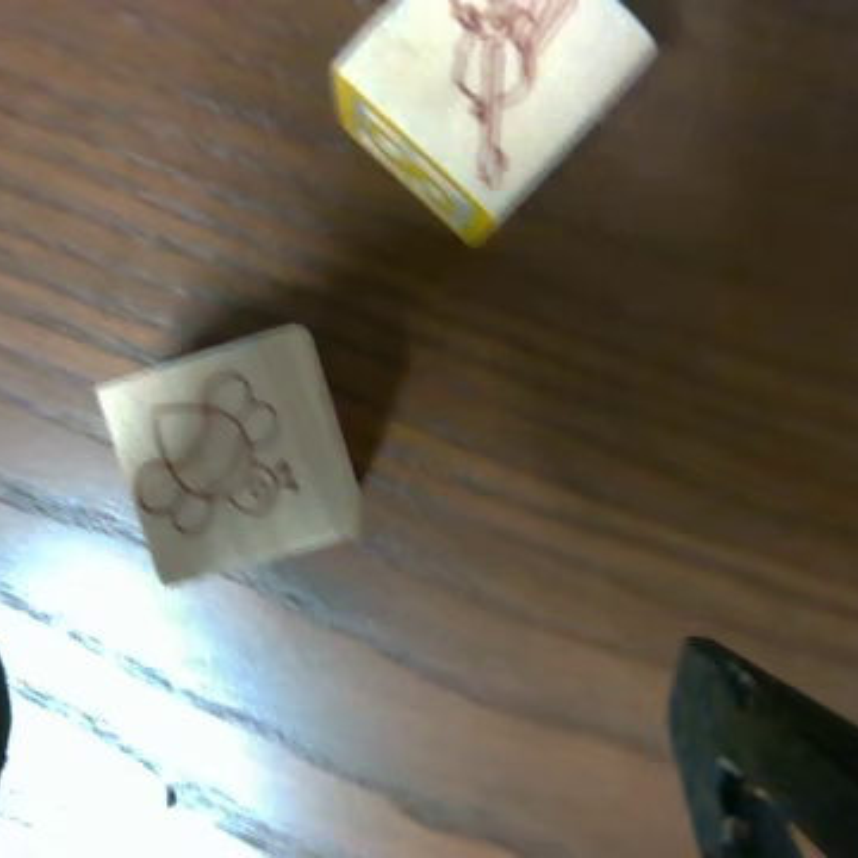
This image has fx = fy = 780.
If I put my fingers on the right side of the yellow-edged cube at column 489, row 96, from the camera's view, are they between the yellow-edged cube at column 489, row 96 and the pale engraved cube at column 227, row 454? No
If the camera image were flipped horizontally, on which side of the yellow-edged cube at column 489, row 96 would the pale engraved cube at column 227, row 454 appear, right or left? Right
